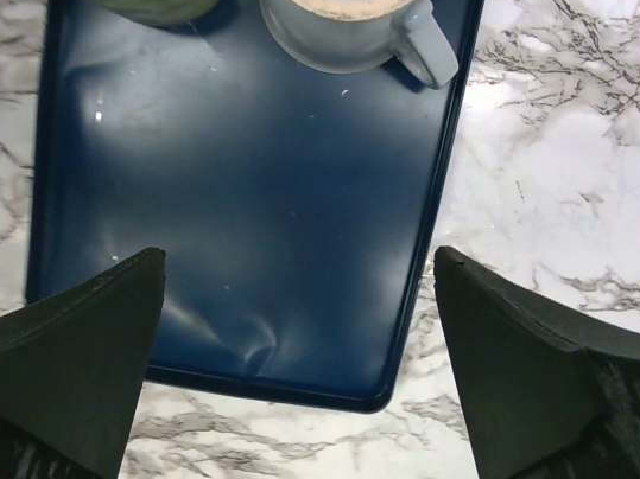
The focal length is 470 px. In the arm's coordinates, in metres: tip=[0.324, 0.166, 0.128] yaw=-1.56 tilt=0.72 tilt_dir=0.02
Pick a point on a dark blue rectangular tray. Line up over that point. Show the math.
Dark blue rectangular tray: at (283, 179)
Spot straight below the gripper: (305, 202)
Error right in the image ≈ -0.013 m
Error up in the image ≈ 0.013 m
Image right, in the arm's axes = (cos(yaw), sin(yaw)) = (cos(-1.56), sin(-1.56)) = (0.011, -1.000)
Image up, in the arm's axes = (-sin(yaw), cos(yaw)) = (1.000, 0.011)
Move = error right · image right + error up · image up = -0.013 · (0.011, -1.000) + 0.013 · (1.000, 0.011) = (0.013, 0.013) m
Goal = tip + move = (0.324, 0.166) + (0.013, 0.013) = (0.337, 0.179) m
Length of the move = √(0.013² + 0.013²) = 0.018 m
Lined up before the move (within 0.02 m)? 0.018 < 0.02, so yes
